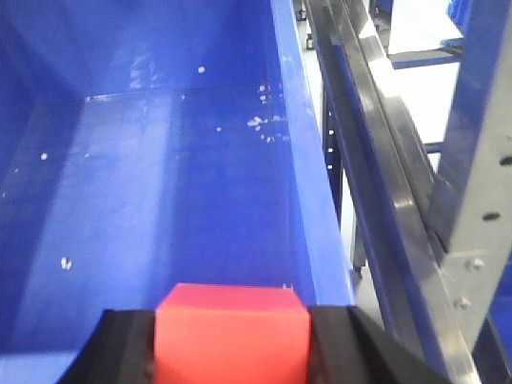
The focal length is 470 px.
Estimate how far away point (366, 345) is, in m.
0.094
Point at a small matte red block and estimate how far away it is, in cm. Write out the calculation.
Pixel: (232, 344)
Endpoints: (156, 369), (306, 372)
Apparent size = sqrt((306 - 156)^2 + (372 - 369)^2) = 150 px
Physical size ≈ 3.2 cm
Depth = focal length * physical size / apparent size = 470 * 3.2 / 150 = 10.0 cm
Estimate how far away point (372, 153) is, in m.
0.485
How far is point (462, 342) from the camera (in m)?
0.333
